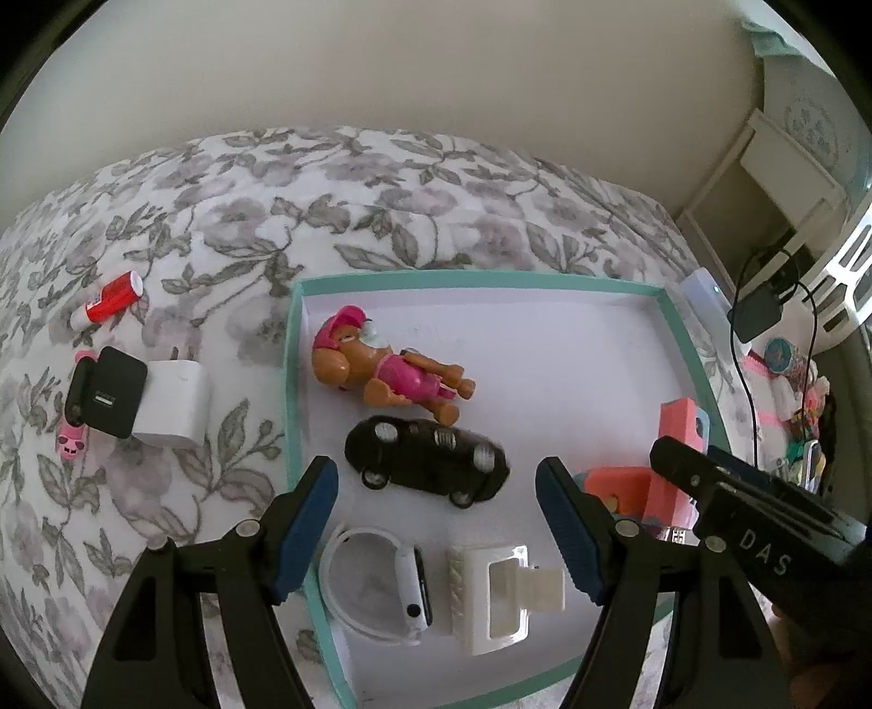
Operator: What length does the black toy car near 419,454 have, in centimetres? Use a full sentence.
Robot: In the real world, the longest dimension of the black toy car near 419,454 is about 7.3 centimetres.
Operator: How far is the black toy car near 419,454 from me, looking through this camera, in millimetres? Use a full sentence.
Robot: In this image, the depth of the black toy car near 419,454 is roughly 139 millimetres.
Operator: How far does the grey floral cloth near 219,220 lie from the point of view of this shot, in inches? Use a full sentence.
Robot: The depth of the grey floral cloth near 219,220 is 8.4 inches.
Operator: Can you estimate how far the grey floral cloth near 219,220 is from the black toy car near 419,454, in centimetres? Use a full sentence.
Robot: As the crow flies, the black toy car near 419,454 to the grey floral cloth near 219,220 is 24.8 centimetres.
